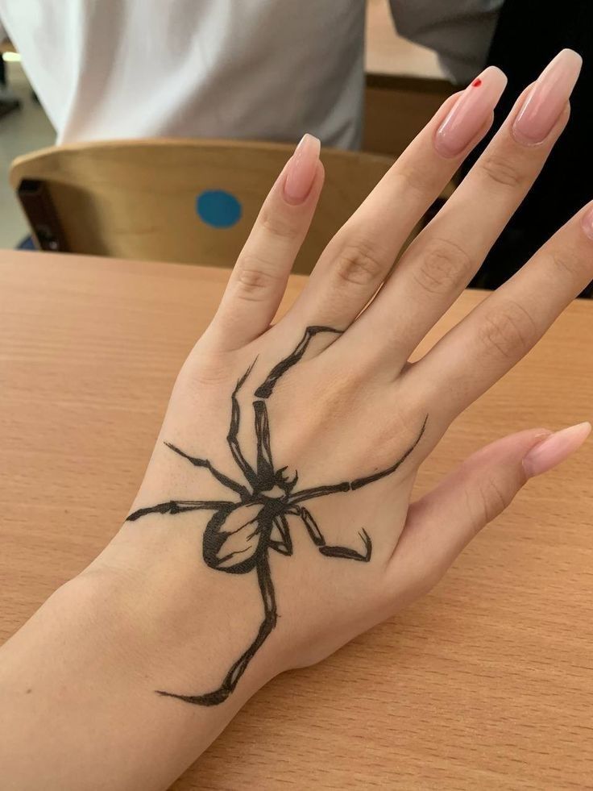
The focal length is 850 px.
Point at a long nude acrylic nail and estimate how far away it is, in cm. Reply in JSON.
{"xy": [547, 98], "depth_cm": 20.5}
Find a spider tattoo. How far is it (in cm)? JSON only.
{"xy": [262, 514], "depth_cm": 20.9}
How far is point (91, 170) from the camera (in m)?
0.305
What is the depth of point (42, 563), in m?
0.213
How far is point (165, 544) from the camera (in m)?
0.203
